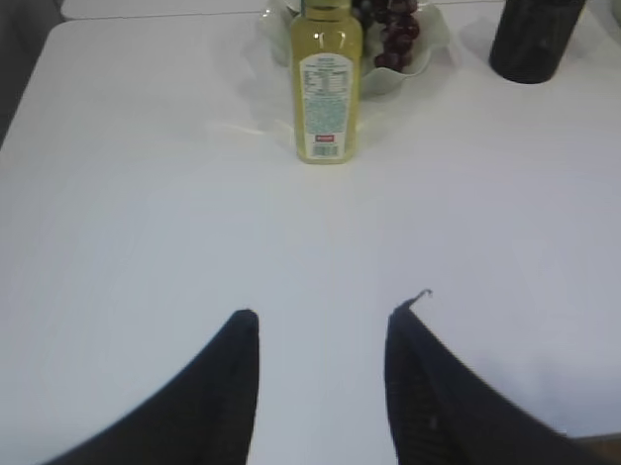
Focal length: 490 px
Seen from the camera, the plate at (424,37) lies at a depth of 54.5 cm.
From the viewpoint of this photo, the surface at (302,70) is 40.3 cm away.
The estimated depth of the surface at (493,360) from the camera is 36.8 cm.
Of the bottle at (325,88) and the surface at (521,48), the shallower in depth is the bottle at (325,88).
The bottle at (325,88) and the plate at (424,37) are 20.0 cm apart.
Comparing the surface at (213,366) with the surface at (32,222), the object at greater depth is the surface at (32,222).
